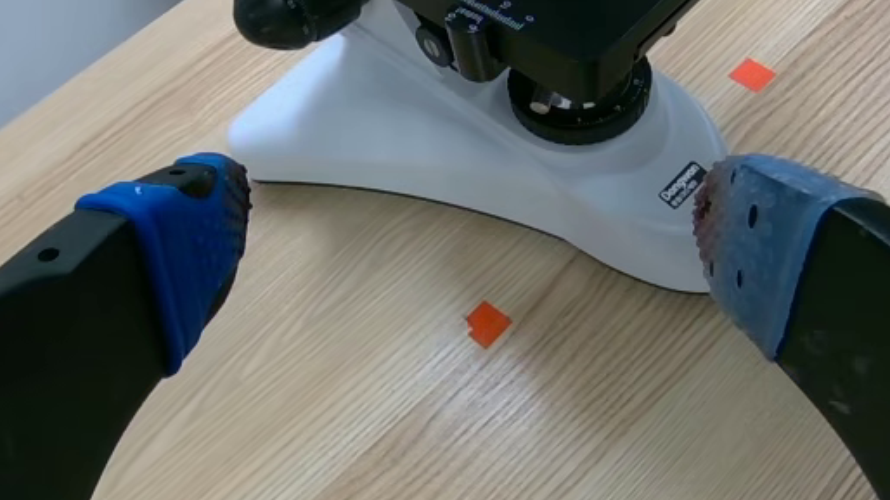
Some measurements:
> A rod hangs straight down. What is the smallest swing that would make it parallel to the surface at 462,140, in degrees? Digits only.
58
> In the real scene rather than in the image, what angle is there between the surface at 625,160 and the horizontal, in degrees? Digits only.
36
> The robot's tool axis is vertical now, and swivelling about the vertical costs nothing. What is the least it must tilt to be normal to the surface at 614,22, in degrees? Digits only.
3
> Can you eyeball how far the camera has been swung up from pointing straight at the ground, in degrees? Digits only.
31
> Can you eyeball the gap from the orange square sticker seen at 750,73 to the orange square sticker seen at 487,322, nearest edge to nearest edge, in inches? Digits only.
8
